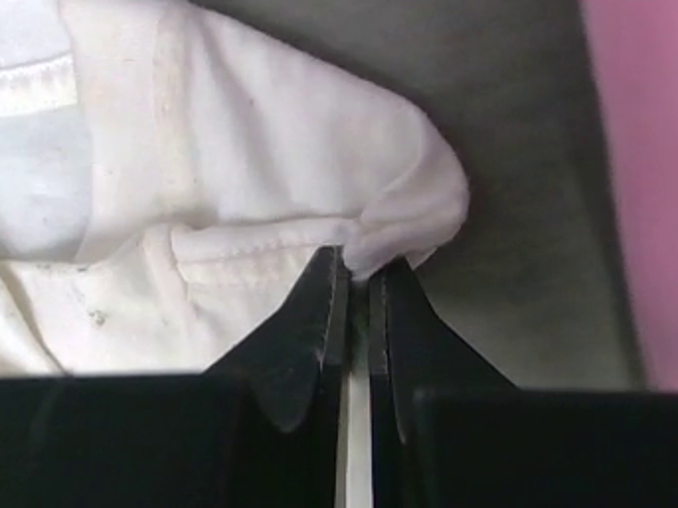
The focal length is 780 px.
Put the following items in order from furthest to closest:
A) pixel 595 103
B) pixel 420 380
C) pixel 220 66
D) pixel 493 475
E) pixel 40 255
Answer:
pixel 40 255 → pixel 220 66 → pixel 595 103 → pixel 420 380 → pixel 493 475

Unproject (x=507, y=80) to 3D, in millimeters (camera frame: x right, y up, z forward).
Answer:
(30, 31, 135)

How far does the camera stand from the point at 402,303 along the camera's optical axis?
0.114 meters

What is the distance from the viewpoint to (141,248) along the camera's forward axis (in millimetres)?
165

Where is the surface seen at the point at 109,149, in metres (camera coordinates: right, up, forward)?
(-0.049, 0.022, 0.166)

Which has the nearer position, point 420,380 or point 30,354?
point 420,380

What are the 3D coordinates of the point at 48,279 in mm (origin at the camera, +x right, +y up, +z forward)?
(-65, -5, 177)

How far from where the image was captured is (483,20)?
134 mm

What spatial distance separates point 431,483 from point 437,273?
11.3 centimetres

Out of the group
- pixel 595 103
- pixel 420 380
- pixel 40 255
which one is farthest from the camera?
pixel 40 255

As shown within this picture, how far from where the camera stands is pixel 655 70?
0.120m

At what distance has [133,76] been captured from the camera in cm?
15.6

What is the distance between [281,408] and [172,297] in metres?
0.094

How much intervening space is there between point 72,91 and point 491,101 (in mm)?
89

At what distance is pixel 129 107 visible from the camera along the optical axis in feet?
0.525

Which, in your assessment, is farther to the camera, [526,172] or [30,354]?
[30,354]

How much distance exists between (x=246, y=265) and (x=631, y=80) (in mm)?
82

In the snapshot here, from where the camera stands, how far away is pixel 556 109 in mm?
133

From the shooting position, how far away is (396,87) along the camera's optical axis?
144 mm

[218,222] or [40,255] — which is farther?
[40,255]

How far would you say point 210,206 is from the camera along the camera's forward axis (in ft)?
0.528

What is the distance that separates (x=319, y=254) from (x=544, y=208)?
42 millimetres

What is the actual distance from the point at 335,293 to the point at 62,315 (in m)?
0.086
